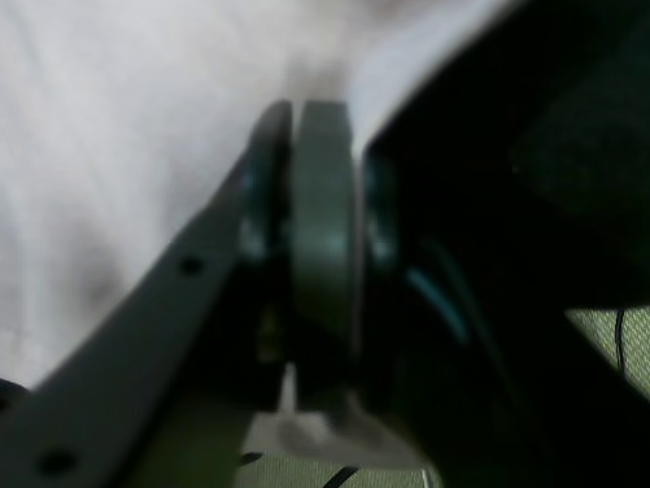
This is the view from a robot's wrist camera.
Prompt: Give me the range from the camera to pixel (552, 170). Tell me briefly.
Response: 0.100 m, roughly.

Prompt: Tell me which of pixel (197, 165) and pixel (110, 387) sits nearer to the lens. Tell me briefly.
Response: Looks like pixel (110, 387).

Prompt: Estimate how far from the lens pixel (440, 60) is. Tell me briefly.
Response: I'd estimate 0.096 m.

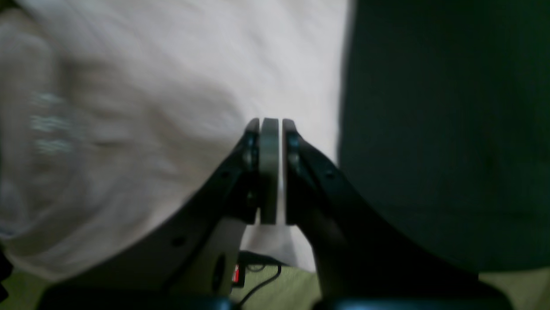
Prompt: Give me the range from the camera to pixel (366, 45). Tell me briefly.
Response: 0.190 m, roughly.

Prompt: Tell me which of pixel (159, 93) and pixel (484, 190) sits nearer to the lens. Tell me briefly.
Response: Looks like pixel (159, 93).

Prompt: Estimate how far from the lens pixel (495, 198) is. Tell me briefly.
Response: I'd estimate 0.215 m.

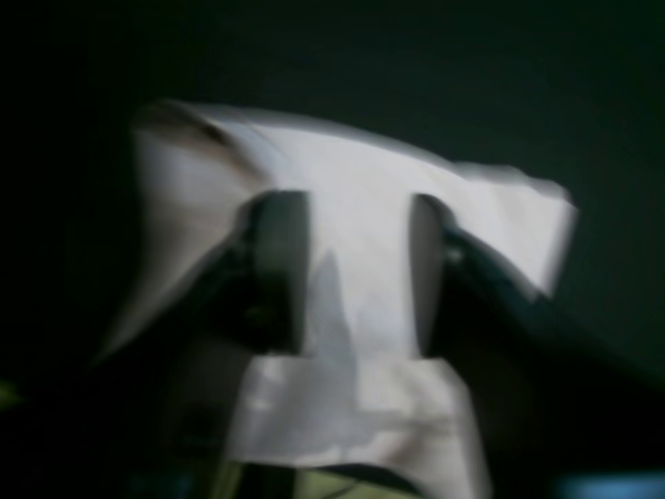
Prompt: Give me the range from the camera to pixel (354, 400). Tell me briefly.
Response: 0.237 m, roughly.

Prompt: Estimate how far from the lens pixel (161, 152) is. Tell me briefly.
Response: I'd estimate 0.226 m.

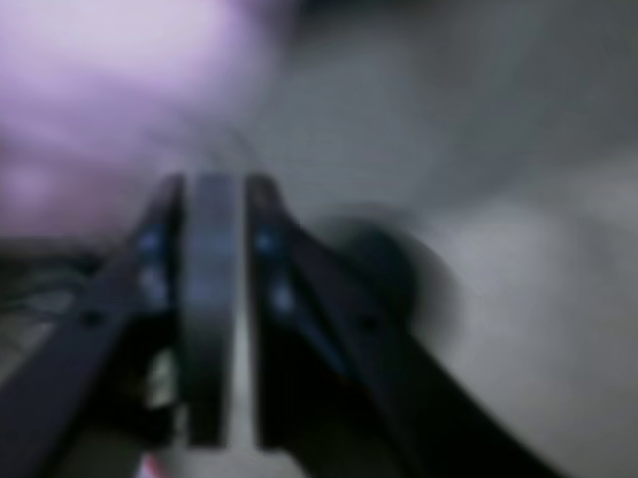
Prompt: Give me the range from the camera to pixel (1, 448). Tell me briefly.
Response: 0.057 m, roughly.

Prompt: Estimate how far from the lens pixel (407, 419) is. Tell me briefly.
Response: I'd estimate 0.066 m.

